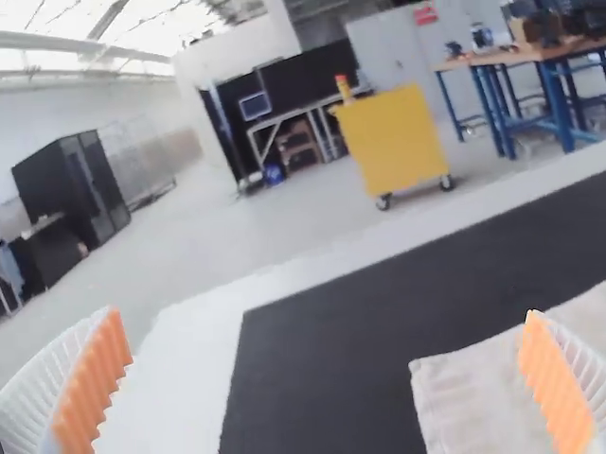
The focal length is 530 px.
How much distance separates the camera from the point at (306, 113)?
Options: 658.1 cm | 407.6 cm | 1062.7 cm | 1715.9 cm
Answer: 658.1 cm
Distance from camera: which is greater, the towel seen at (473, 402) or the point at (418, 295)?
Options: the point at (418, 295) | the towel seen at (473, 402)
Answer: the point at (418, 295)
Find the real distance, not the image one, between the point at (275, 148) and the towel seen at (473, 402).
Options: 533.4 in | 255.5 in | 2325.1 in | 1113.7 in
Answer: 255.5 in
